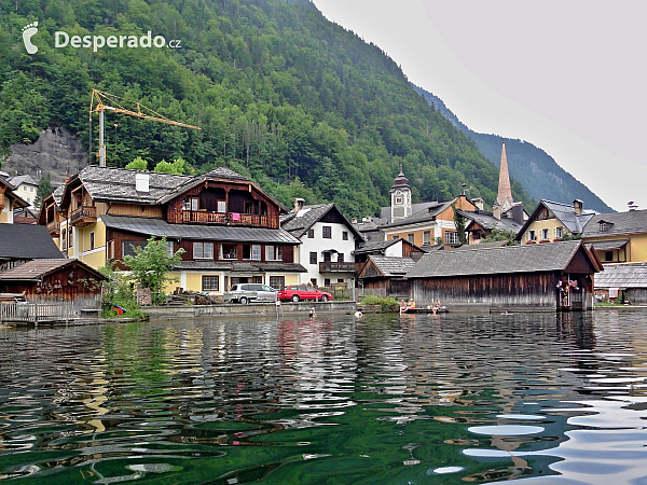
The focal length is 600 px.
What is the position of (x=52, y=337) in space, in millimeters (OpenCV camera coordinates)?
(-11243, 3956, 24906)

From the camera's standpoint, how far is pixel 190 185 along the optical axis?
61.5 m

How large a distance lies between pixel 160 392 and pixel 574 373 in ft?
26.2

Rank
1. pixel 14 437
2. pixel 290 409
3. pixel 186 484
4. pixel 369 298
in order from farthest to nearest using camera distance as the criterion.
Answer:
1. pixel 369 298
2. pixel 290 409
3. pixel 14 437
4. pixel 186 484

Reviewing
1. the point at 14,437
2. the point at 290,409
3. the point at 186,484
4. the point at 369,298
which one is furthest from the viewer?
the point at 369,298

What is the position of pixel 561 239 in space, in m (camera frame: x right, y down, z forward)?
(29.93, -0.34, 75.62)

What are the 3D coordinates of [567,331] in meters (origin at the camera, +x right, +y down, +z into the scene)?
(10.41, 3.79, 25.61)

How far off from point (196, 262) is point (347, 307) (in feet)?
53.8

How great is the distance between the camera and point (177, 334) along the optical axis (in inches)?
1059

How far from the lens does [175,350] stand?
1883 cm

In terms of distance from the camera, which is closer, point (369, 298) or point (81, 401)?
point (81, 401)

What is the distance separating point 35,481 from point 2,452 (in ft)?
4.60

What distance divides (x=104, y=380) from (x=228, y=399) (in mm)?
3712

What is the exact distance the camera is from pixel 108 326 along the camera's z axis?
112 ft

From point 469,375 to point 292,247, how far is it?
56.5 metres

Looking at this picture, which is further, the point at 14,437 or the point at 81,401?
the point at 81,401

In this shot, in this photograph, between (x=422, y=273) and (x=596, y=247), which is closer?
(x=422, y=273)

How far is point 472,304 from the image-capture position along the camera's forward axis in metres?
54.5

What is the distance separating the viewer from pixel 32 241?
4509 centimetres

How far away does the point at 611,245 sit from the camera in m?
74.0

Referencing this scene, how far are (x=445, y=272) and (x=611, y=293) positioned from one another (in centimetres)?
1678

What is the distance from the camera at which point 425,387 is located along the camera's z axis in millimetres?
10445

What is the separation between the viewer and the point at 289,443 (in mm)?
6559
